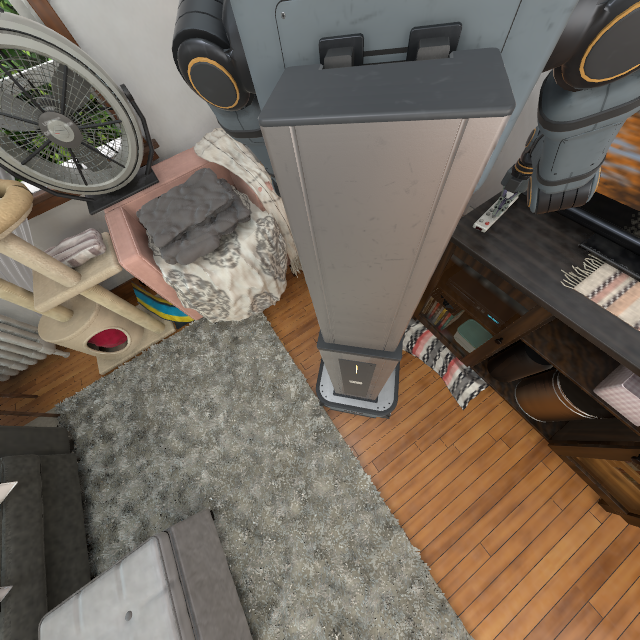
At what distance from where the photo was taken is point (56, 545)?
1085 millimetres

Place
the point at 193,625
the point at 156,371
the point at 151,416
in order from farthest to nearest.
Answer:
1. the point at 156,371
2. the point at 151,416
3. the point at 193,625

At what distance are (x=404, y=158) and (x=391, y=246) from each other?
9.3 cm

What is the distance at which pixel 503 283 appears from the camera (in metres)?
0.824

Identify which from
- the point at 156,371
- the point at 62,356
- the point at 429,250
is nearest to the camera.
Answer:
the point at 429,250

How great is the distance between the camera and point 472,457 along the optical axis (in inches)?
47.79

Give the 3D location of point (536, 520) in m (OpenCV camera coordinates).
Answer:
(0.992, 0.918, 1.081)

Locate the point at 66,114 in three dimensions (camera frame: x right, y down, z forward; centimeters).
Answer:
(-107.2, -86.9, 99.8)

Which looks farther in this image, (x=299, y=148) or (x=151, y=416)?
(x=151, y=416)

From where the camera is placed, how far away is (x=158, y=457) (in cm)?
139.4

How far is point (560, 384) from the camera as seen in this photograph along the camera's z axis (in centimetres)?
94.1

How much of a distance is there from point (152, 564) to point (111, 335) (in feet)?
4.497

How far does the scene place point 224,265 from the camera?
1205 millimetres

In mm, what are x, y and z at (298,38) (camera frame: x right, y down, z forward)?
(-19, -253, 212)

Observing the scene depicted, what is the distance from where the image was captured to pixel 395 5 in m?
0.186

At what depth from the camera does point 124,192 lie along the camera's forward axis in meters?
1.244

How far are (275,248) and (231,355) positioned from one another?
0.802 meters

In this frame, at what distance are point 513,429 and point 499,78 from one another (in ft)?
5.228

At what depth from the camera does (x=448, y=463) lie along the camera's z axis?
121.5cm

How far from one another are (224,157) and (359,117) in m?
1.402

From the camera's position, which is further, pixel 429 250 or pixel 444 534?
pixel 444 534

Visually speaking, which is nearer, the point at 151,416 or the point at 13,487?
the point at 13,487

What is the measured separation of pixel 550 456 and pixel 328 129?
68.04 inches
